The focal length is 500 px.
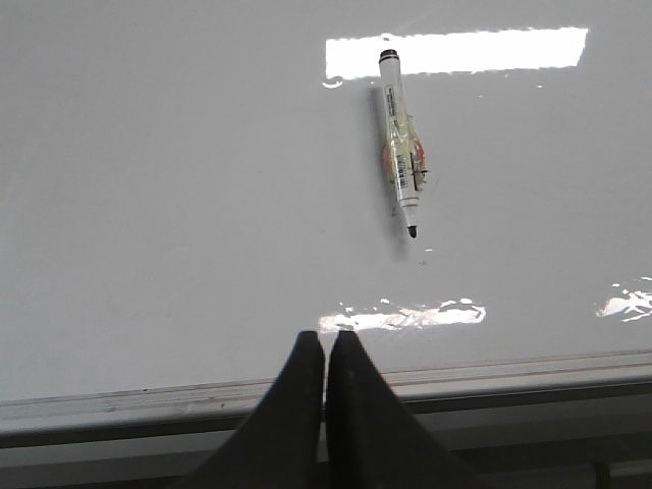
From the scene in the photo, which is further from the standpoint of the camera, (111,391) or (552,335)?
(552,335)

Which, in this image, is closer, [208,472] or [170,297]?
[208,472]

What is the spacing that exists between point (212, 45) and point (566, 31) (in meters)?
0.280

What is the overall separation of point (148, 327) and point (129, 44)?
209 millimetres

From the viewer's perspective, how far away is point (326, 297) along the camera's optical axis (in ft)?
1.100

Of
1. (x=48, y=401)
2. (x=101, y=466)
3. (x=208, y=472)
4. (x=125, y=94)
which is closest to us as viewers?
(x=208, y=472)

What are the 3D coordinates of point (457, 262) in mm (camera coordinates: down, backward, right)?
(26, -348, 91)

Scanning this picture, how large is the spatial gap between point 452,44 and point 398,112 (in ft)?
0.306

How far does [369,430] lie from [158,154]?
0.317m

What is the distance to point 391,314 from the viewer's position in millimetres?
335

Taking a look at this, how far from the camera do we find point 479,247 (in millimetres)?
352

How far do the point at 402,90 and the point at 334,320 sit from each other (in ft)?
0.549

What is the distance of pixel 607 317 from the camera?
346 millimetres

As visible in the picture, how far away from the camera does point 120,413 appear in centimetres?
30.6

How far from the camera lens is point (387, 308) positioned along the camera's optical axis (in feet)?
1.104

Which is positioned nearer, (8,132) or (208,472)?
(208,472)

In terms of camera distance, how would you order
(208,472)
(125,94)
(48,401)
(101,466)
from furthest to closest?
(125,94) > (101,466) > (48,401) > (208,472)

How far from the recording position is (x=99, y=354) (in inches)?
12.46

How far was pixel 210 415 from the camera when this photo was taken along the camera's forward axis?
30.8 centimetres

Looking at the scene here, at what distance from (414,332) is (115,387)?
0.191 meters

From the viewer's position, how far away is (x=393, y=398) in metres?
0.083

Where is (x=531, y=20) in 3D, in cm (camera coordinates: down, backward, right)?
(-16.3, -40.6, 16.4)

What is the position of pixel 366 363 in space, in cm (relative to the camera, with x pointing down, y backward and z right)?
(2.6, -9.4, 0.7)
